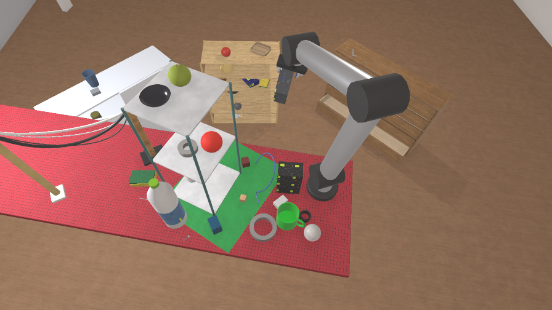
Does the box located at x=289, y=177 lie beyond 0.6 m of the camera? Answer yes or no.
Answer:
Yes.
What's the distance to the block located at x=280, y=201 from the camera position? Round it.
Answer:
1.3 m.
i need the depth for the ball located at x=312, y=232
Round it.
Answer:
1.2 m.
does the camera sit more than 0.7 m from the mug located at x=288, y=216
Answer yes or no.
Answer:
Yes.
Which one's further back, the spot at x=331, y=62 or the spot at x=216, y=198?
Answer:
The spot at x=216, y=198.
Tell me the distance between the camera and the spot at x=309, y=192. Round it.
Answer:
1.3 m.
Need depth of the spot at x=243, y=178 from the camera. Round it.
Answer:
1.3 m.
Depth reading at the spot at x=215, y=179? Round it.
Answer:
1.3 m.
